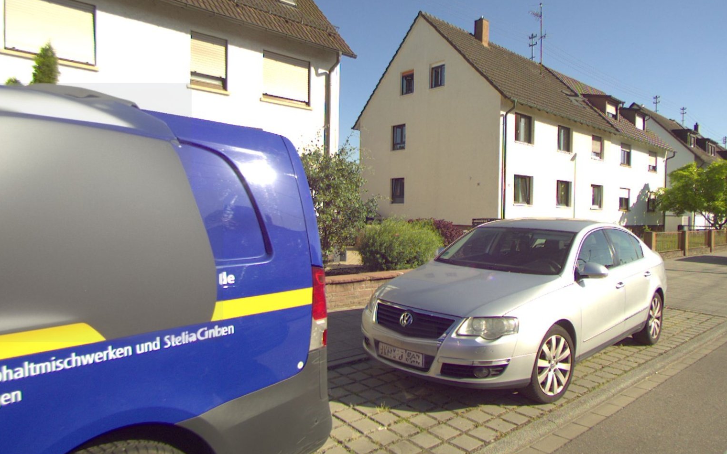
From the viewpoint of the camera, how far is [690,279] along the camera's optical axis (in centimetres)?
1143

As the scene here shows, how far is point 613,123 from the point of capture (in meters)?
27.5

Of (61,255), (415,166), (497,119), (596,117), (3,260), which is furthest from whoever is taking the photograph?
(596,117)

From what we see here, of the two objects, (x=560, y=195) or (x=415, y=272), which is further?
(x=560, y=195)

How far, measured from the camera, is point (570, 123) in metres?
24.3

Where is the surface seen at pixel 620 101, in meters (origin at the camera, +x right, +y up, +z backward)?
(16.77, 7.89, -30.80)

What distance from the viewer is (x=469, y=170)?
21424mm

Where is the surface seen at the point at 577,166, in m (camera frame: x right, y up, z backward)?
(11.21, 3.06, -24.80)

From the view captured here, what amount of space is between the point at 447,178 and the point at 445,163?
2.31ft

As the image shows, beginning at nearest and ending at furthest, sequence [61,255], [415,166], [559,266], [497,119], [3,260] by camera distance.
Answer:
1. [3,260]
2. [61,255]
3. [559,266]
4. [497,119]
5. [415,166]

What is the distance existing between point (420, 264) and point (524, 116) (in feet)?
61.1

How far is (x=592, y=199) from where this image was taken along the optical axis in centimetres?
2619

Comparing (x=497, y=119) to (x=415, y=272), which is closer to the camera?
(x=415, y=272)

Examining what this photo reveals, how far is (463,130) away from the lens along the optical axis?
70.8 feet

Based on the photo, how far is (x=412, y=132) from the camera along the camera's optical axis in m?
23.9

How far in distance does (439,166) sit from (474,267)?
18590mm

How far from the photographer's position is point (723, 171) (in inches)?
1158

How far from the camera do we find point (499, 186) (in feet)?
66.5

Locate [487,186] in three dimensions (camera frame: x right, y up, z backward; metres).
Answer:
(5.42, 1.70, -20.70)

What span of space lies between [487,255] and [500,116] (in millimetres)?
16366

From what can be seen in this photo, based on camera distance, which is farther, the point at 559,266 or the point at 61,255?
the point at 559,266

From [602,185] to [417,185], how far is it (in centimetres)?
1173

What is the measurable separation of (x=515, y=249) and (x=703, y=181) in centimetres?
3052
